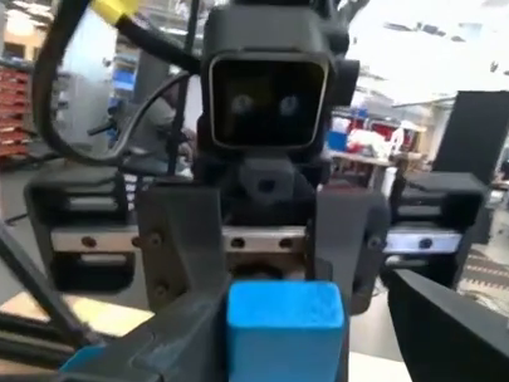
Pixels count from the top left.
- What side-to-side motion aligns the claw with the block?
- 6 mm left
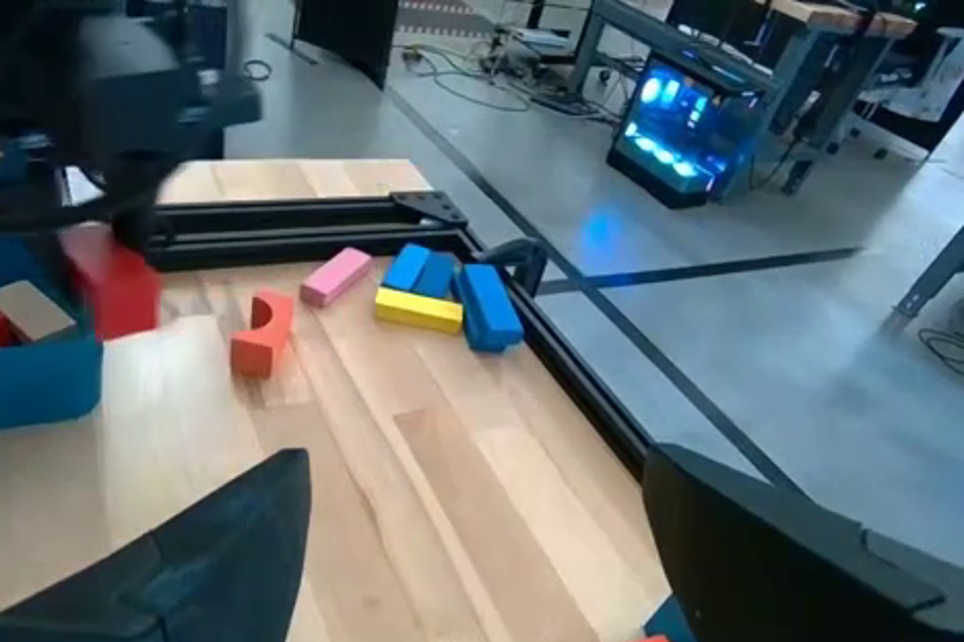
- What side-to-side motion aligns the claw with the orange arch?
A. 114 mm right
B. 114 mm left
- B
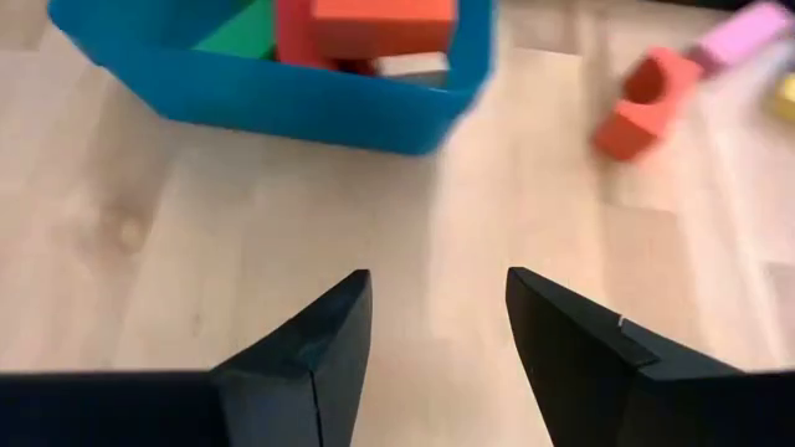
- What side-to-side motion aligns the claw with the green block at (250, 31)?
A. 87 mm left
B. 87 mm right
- A
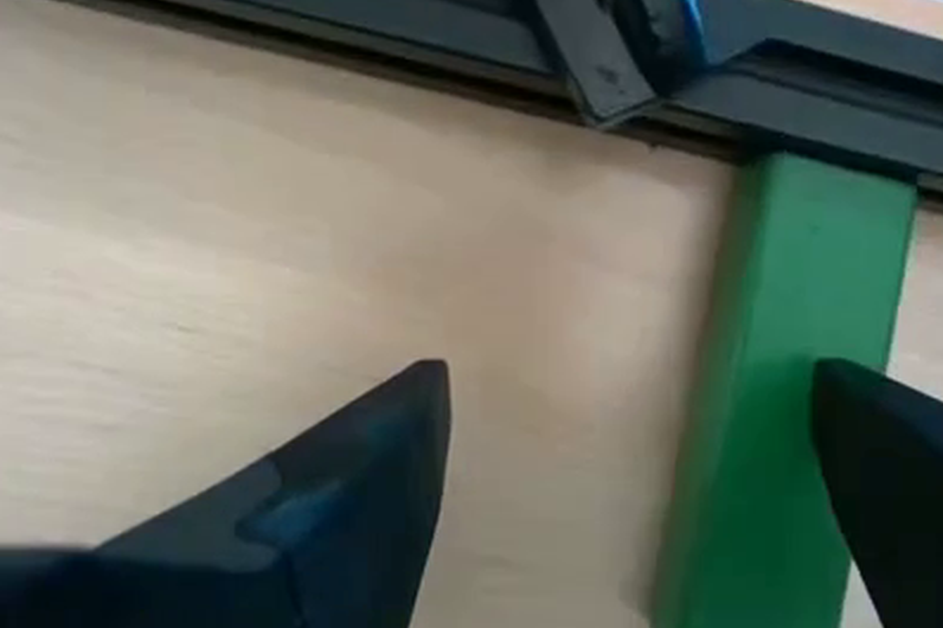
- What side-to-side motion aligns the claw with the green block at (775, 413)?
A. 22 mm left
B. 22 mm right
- B
